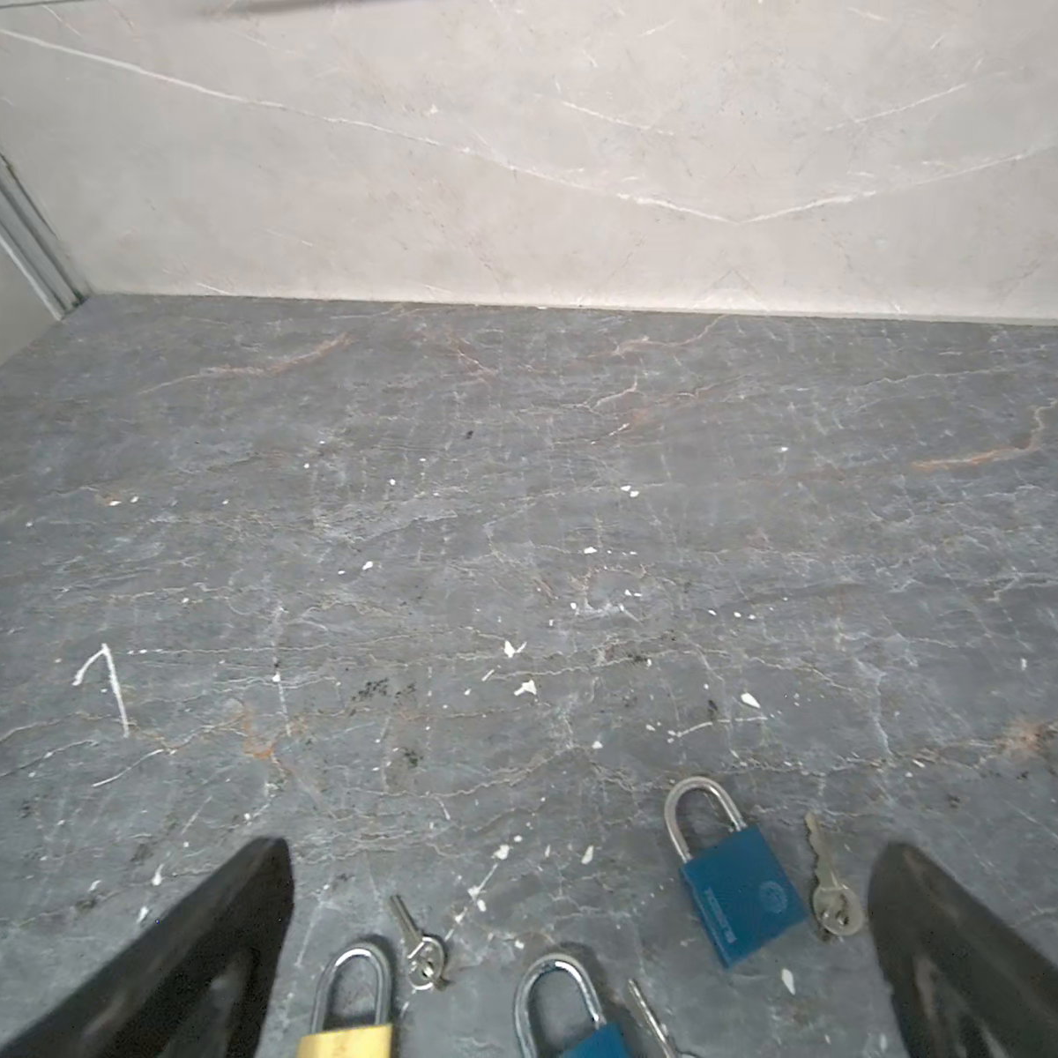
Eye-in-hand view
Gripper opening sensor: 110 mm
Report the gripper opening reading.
110 mm

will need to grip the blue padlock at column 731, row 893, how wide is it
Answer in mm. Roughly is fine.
About 36 mm.

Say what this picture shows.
Padlocks and small metal keys lie on a grey, stone-patterned surface between two dark gripper fingers.

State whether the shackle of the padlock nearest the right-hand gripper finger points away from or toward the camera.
Its shackle points away from the camera, toward the back wall.

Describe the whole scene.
A grey, veined stone-look surface speckled with white flecks runs back to a pale marbled wall. Two blue padlocks, a yellow one and several small metal keys lie near the front. Dark gripper fingers reach in from both lower corners.

